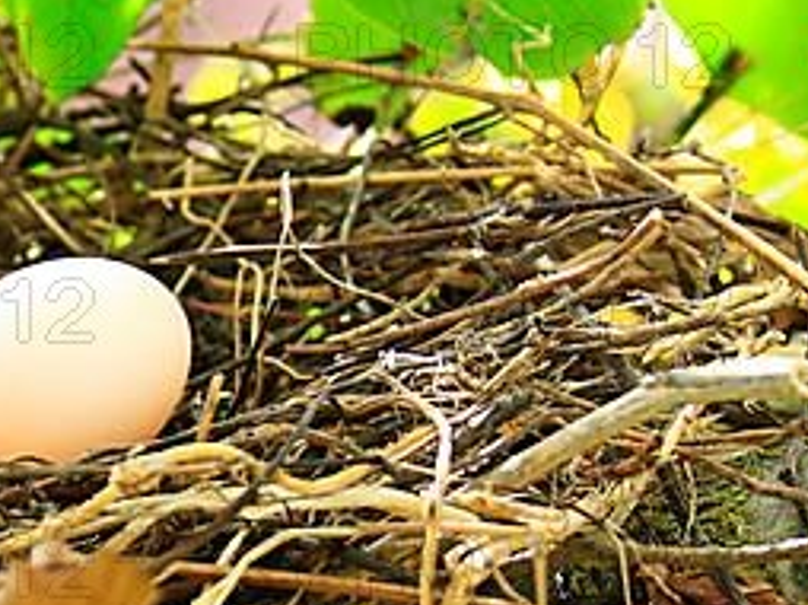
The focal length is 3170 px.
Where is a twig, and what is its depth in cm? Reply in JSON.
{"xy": [660, 405], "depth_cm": 55.7}
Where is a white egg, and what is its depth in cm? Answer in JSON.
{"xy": [62, 361], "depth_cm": 70.0}
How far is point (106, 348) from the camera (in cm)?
69.9
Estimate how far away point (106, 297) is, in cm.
70.7
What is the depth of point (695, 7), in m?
0.81
